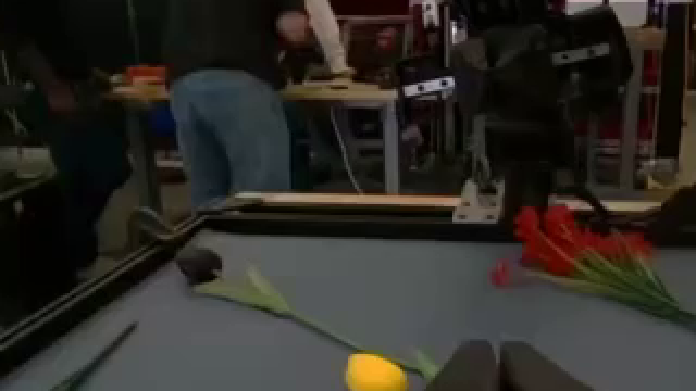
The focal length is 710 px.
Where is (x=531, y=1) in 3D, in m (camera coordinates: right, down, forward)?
(0.153, -0.161, 0.584)

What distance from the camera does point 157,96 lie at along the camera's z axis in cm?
306.8

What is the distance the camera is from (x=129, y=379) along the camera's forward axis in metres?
0.509

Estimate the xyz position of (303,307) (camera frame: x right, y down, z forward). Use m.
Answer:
(-0.037, 0.097, 0.611)

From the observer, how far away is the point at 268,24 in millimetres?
2277

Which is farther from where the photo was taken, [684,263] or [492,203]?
[492,203]

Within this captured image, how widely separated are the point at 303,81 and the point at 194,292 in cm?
274.0

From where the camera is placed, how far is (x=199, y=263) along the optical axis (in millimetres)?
672

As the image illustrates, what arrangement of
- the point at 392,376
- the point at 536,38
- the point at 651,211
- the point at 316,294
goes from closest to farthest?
the point at 392,376
the point at 536,38
the point at 316,294
the point at 651,211

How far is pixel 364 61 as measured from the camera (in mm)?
3292

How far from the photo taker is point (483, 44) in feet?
1.899

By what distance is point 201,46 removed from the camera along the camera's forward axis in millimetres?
2256

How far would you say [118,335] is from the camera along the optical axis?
57.7 centimetres

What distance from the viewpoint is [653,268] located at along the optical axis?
655 mm

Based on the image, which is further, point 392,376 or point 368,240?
point 368,240

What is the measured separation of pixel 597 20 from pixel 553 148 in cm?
17.7

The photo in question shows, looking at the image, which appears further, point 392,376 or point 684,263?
point 684,263

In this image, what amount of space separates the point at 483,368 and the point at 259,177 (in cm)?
216.0

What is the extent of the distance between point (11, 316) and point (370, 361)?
2316 millimetres

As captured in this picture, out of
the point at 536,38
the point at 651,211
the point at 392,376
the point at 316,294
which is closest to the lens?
the point at 392,376

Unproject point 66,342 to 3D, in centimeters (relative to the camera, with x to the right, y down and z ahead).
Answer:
(-21.7, 11.6, 57.2)

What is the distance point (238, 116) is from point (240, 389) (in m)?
1.774

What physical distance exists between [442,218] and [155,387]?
0.399m
